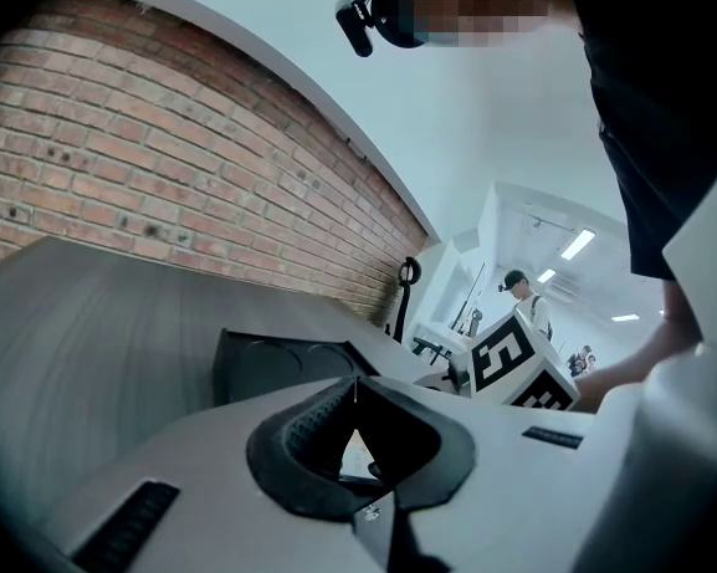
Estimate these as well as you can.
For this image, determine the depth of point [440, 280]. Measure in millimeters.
Looks like 1472 mm.
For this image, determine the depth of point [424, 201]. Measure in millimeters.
Looks like 965 mm.
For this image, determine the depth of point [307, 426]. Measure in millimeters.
Looks like 67 mm.
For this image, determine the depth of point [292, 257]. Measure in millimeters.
Looks like 721 mm.
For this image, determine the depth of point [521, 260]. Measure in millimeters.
Looks like 3949 mm.
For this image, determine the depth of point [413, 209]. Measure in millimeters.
Looks like 1037 mm.
